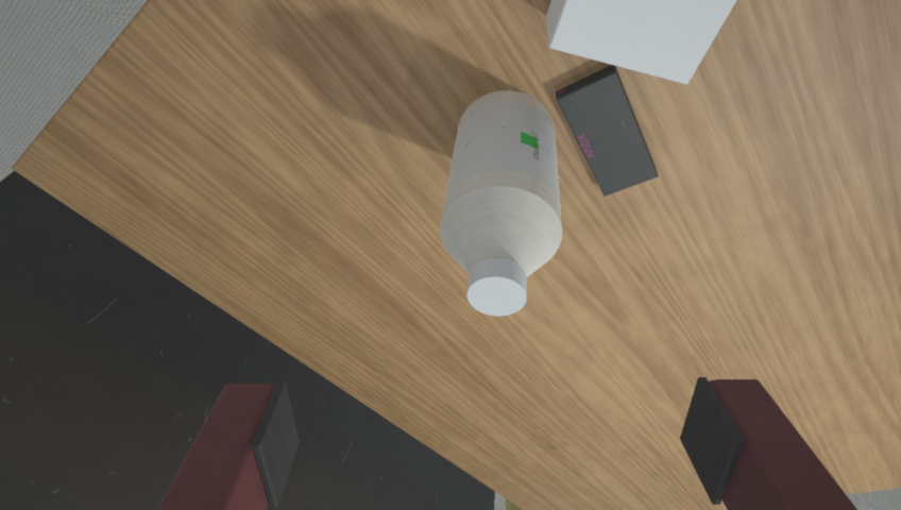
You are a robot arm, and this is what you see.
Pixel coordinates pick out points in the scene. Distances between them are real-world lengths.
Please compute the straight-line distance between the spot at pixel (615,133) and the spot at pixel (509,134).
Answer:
Approximately 9 centimetres
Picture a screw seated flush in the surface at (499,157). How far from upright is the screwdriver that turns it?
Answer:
Approximately 90°
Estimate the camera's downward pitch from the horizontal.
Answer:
Approximately 45°
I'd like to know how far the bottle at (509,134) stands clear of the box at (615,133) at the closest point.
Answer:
Approximately 1 centimetre
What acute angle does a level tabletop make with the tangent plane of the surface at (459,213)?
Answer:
Approximately 55°
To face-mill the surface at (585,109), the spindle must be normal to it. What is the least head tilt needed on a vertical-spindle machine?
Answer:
Approximately 0°
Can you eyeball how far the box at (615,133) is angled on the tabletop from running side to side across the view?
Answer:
Approximately 58°
